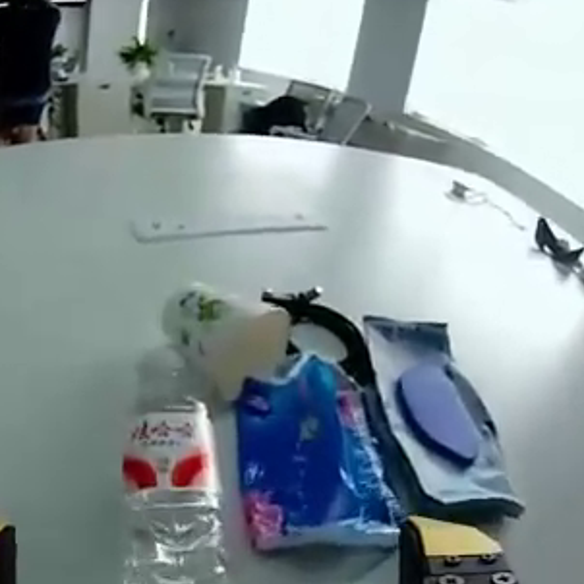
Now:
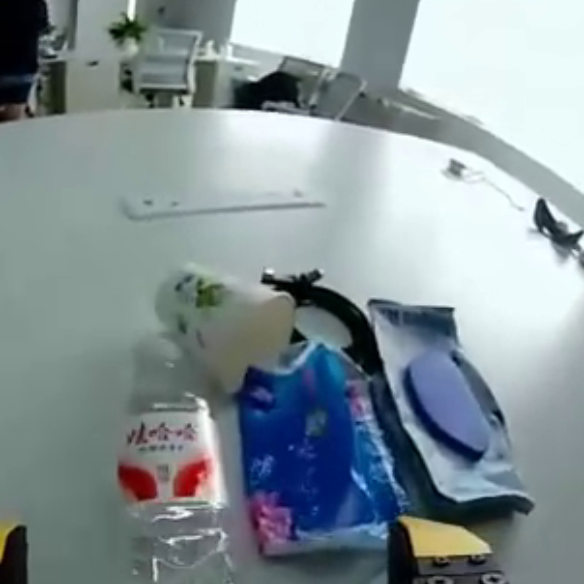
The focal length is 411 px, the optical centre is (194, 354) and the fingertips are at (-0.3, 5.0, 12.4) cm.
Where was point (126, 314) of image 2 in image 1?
[132, 330]
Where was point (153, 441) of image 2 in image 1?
[154, 437]
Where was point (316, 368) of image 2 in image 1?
[308, 378]
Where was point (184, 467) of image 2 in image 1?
[182, 460]
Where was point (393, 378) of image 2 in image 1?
[385, 389]
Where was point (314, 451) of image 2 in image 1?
[305, 455]
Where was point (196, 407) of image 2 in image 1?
[195, 408]
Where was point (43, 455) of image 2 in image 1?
[51, 453]
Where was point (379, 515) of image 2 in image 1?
[366, 513]
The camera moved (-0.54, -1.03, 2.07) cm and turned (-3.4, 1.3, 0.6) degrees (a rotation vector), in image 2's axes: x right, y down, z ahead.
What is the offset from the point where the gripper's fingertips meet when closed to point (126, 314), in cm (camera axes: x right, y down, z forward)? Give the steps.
Match in image 1: (132, 330)
Lens distortion: small
Without the rotation = (132, 330) rotated by (3.4, -1.3, -0.6) degrees = (122, 306)
Shift in y = 306 - 314 = -8 px, too small to triangulate
Depth by eye ~ 32.8 cm
Right of the camera = (x - centre x) * depth / focal length = (126 - 194) * 32.8 / 411 = -5.4 cm
Down from the camera = (y - centre y) * depth / focal length = (314 - 354) * 32.8 / 411 = -3.2 cm
From the fingertips = (right, down, depth) - fingertips = (-5.4, -3.2, 32.8) - (-0.3, 5.0, 12.4) = (-5.1, -8.2, 20.4) cm
Would closing now pinch that exact spot? no
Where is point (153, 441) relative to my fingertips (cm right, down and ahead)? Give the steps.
Match in image 1: (154, 437)
Lens distortion: small
Without the rotation = (154, 437) rotated by (3.4, -1.3, -0.6) degrees = (146, 413)
Shift in y = 413 - 441 = -28 px
Pixels from centre = 413 - 354 = 59 px
Depth = (focal length * move down - pixels from centre * move ahead) / shift = (411 * (-1.03) - 59 * 2.07) / (-28) = (-423.33 - 122.13) / (-28) = -545.46 / (-28) = 19.5 cm
Right of the camera = (x - centre x) * depth / focal length = (153 - 194) * 19.5 / 411 = -1.9 cm
Down from the camera = (y - centre y) * depth / focal length = (441 - 354) * 19.5 / 411 = 4.1 cm
From the fingertips = (right, down, depth) - fingertips = (-1.9, 4.1, 19.5) - (-0.3, 5.0, 12.4) = (-1.6, -0.9, 7.1) cm
Would closing now pinch that exact spot? no
